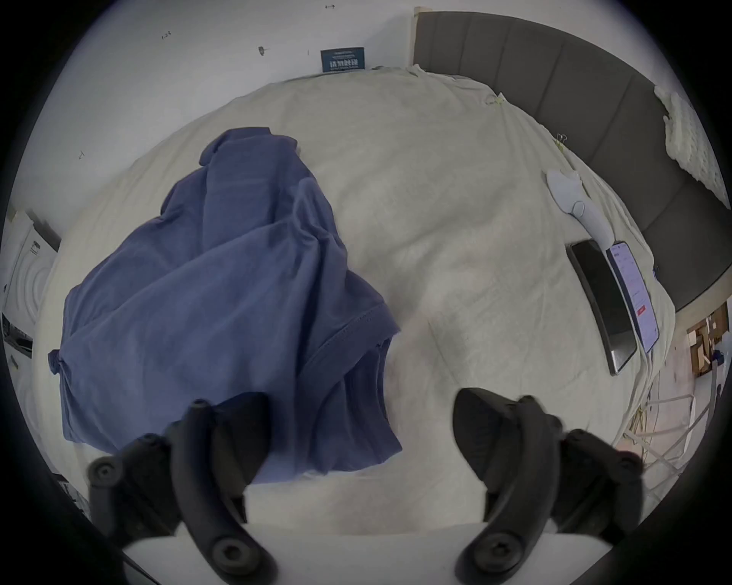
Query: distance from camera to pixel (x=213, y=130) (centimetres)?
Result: approximately 31.4 centimetres
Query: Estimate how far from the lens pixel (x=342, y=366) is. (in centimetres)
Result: approximately 16.2 centimetres
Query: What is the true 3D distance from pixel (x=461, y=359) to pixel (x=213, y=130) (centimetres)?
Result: approximately 60.7 centimetres
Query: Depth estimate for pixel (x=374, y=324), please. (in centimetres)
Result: approximately 17.2 centimetres
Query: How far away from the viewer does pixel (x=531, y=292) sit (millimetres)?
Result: approximately 152 millimetres
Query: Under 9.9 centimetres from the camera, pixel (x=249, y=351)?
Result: no
